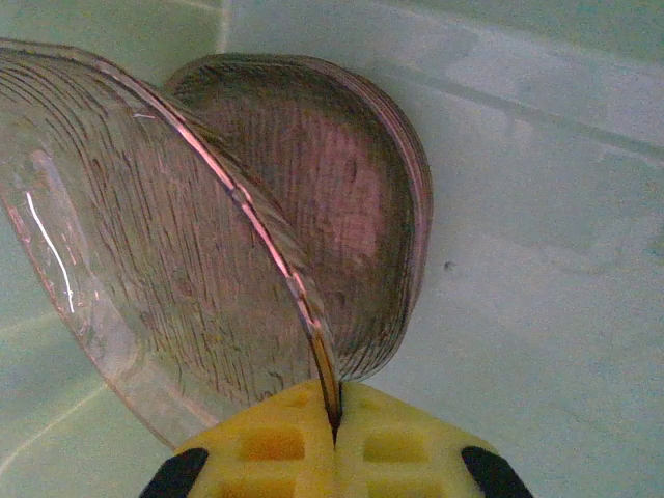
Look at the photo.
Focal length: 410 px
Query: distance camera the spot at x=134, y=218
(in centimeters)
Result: 15.0 centimeters.
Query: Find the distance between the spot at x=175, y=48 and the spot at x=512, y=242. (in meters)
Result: 0.205 meters.
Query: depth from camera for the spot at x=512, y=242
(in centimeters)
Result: 17.7 centimeters.
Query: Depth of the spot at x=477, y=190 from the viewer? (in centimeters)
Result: 17.8 centimeters.
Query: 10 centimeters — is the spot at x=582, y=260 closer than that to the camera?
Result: No.
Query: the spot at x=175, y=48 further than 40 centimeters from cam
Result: No.
